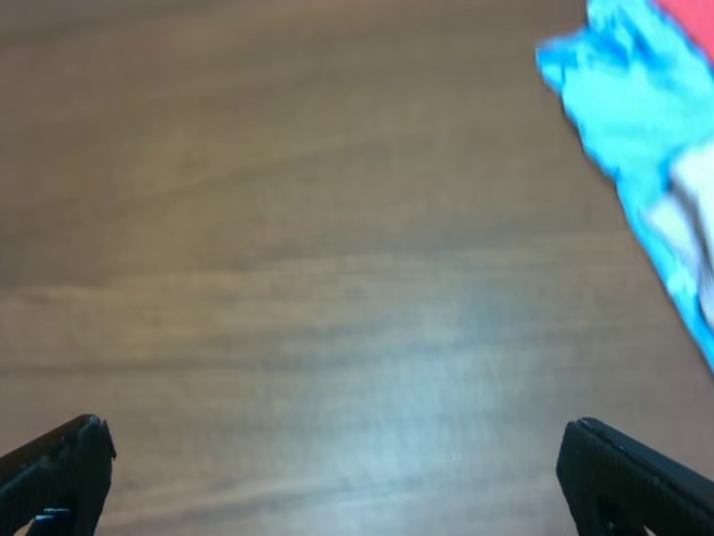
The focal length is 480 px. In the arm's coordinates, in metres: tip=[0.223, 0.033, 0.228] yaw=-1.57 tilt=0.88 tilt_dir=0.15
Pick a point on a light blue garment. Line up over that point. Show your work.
Light blue garment: at (647, 99)
Going straight down, the gripper lands at: (402, 478)
Error right in the picture ≈ 0.212 m
Error up in the picture ≈ 0.282 m
Picture right, in the arm's axes = (cos(yaw), sin(yaw)) = (cos(-1.57), sin(-1.57)) = (0.001, -1.000)
Picture up, in the arm's axes = (-sin(yaw), cos(yaw)) = (1.000, 0.001)
Move = error right · picture right + error up · picture up = 0.212 · (0.001, -1.000) + 0.282 · (1.000, 0.001) = (0.282, -0.212) m
Target = tip + move = (0.223, 0.033) + (0.282, -0.212) = (0.505, -0.179) m
Length of the move = √(0.282² + (-0.212)²) = 0.353 m
Lined up to begin with (within 0.02 m)? 0.353 ≥ 0.02, so no
